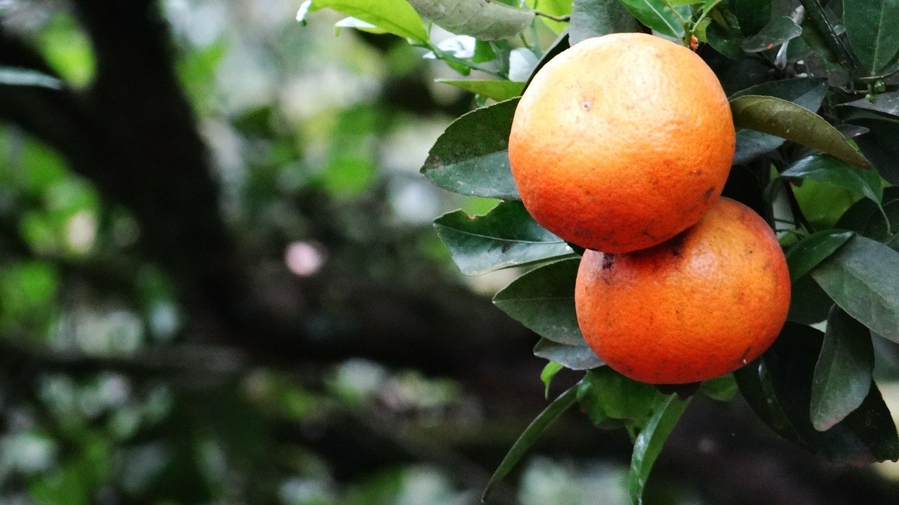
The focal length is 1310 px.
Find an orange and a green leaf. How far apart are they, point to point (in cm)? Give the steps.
Orange: pixel (622, 141), depth ~ 42.0 cm
Green leaf: pixel (792, 126), depth ~ 42.7 cm
Gap across the image ~ 5.7 cm
Depth gap = 42.7 - 42.0 = 0.7 cm
Total distance = sqrt(gap across the image**2 + depth gap**2) = sqrt(5.7**2 + 0.7**2) = 5.7 cm
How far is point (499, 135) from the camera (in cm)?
48.1
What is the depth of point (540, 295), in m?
0.510
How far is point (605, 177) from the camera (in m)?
0.422
